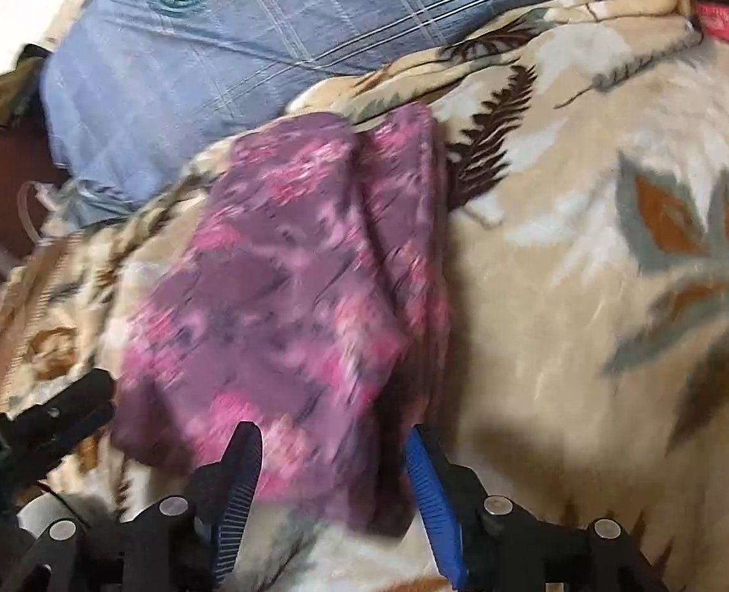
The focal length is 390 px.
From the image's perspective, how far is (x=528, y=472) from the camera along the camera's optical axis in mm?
136

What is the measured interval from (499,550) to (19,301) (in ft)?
2.449

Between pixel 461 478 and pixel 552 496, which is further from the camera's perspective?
pixel 552 496

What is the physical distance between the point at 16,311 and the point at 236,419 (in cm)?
61.2

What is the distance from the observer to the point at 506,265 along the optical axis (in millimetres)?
179

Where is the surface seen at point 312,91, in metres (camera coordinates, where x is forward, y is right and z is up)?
(0.433, -0.058, 0.255)

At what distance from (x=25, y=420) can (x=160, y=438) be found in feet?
0.262

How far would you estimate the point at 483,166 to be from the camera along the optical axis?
23.0 cm

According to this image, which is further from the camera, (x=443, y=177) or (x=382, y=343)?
(x=443, y=177)

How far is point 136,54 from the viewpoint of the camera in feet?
1.484

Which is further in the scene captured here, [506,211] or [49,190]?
[49,190]

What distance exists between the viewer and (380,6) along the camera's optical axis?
0.353 m

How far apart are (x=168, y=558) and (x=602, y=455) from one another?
14.8 cm

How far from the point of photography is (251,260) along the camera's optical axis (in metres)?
0.202

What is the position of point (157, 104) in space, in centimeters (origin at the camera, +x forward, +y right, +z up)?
(50.1, -31.7, 31.5)

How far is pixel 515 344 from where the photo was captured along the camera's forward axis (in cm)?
16.2

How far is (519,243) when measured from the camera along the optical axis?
179 mm

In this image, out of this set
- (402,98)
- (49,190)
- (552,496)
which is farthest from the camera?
(49,190)

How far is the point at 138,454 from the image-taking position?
7.22 inches

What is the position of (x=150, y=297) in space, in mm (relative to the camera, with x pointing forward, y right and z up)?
(214, -131, 1)

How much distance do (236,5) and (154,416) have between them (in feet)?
1.637

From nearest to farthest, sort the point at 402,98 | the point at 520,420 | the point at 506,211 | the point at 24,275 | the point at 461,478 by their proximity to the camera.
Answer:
the point at 461,478 < the point at 520,420 < the point at 506,211 < the point at 402,98 < the point at 24,275

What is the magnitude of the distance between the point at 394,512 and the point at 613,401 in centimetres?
10.7
